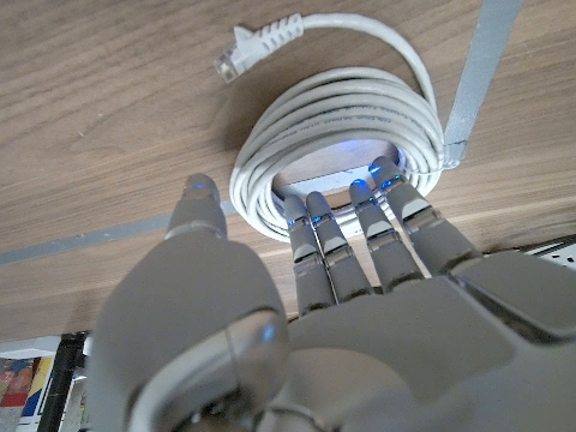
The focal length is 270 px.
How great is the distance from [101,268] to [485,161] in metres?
0.41

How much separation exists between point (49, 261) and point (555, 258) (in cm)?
59.5

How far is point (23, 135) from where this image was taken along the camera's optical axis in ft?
0.55

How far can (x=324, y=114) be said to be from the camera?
0.14 meters

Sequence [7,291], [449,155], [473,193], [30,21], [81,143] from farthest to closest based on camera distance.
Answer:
[7,291] > [473,193] > [449,155] > [81,143] > [30,21]

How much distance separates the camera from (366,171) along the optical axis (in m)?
0.21

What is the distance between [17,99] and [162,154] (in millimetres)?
75

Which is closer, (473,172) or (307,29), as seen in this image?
(307,29)

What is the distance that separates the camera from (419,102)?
0.15 metres

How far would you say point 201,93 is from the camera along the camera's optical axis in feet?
0.51

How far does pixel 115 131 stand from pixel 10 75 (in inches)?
1.91

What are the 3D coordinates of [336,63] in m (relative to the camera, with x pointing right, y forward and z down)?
(0.026, 0.145, -0.075)

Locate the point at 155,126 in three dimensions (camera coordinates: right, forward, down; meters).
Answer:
(-0.083, 0.169, -0.051)

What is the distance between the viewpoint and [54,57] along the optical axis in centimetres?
13.5

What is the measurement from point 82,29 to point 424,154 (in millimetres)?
184

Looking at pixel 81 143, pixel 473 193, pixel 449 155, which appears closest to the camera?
pixel 81 143

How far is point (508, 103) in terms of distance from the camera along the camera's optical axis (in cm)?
17.1

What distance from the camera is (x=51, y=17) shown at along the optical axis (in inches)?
4.82

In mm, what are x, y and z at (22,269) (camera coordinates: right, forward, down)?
(-307, 307, 57)

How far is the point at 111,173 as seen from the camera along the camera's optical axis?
0.20m

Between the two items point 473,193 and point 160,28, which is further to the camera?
point 473,193

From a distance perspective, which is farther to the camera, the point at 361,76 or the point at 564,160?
the point at 564,160

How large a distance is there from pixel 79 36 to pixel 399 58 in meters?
0.16
